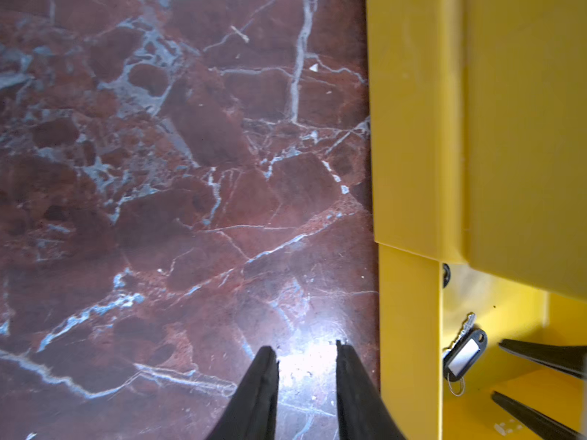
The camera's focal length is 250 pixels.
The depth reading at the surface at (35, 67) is 5.2 inches.
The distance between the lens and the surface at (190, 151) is 5.9 inches.
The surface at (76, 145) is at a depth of 5.4 inches.
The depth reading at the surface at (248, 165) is 6.2 inches.
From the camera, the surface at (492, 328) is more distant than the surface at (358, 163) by 1.3 inches.
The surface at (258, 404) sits 2.6 inches from the camera.
